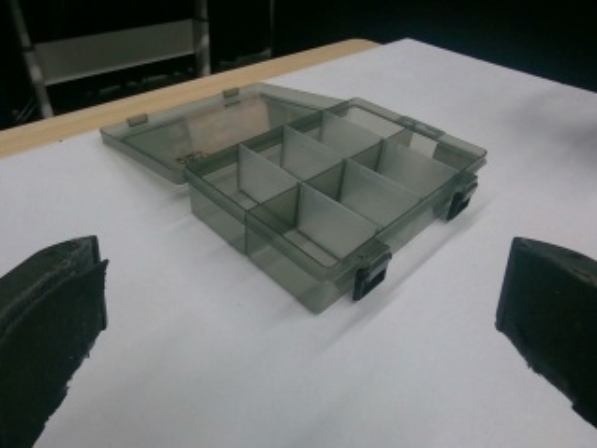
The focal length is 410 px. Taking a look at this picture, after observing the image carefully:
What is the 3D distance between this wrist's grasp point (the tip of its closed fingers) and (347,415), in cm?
12.1

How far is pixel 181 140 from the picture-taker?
36.9 cm

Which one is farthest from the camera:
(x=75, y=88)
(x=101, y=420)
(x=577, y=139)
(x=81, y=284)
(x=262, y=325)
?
(x=75, y=88)

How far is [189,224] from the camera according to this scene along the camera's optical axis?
290 millimetres

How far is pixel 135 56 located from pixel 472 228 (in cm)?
186.5

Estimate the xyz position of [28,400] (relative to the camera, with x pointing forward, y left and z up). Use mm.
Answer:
(59, 42, -27)

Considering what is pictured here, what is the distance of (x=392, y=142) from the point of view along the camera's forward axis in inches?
12.75

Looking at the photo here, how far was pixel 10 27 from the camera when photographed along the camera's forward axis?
1.330m

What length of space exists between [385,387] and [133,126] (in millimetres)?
320

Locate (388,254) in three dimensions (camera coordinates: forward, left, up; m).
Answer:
(0.243, -0.052, -0.018)

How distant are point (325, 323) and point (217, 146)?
204 mm

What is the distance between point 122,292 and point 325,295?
0.123 meters

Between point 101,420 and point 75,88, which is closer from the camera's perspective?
point 101,420

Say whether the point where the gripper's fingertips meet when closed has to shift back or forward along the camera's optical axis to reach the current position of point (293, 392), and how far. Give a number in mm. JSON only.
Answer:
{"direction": "forward", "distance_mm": 89}

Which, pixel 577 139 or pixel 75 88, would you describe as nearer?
pixel 577 139

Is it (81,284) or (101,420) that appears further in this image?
(101,420)

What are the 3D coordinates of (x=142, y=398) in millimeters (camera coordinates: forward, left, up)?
(191, 76, -85)

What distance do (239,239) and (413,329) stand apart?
0.118 meters

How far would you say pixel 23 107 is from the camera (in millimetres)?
1506

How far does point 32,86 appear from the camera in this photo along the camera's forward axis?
4.721 ft

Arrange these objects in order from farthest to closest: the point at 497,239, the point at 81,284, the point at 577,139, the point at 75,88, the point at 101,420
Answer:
the point at 75,88, the point at 577,139, the point at 497,239, the point at 101,420, the point at 81,284

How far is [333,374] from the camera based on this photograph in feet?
0.700

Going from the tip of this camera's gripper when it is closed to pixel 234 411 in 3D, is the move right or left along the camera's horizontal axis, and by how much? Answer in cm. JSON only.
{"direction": "left", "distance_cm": 3.1}

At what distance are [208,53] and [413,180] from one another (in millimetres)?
1942

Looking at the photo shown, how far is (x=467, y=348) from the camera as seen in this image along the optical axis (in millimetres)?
236

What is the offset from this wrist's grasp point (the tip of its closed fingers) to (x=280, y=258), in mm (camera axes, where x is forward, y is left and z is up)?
(125, 11, -13)

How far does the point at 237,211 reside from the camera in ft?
0.804
